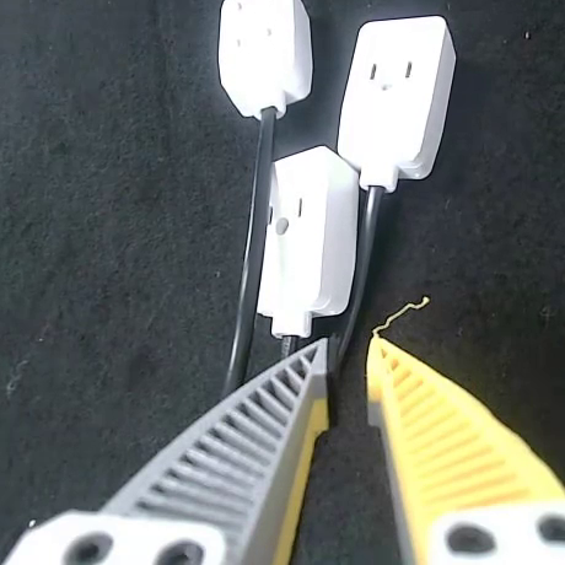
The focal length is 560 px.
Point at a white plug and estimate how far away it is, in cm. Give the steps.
Location: (265, 62)
Edge pixels: (219, 48), (310, 48)
Apparent size = 310 − 219 = 91 px
True size ≈ 3.1 cm
Distance from the camera = focal length × true size / apparent size = 560 × 3.1 / 91 = 19.1 cm
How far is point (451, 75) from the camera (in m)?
0.180
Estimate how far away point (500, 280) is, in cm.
16.0
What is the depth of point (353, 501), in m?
0.154
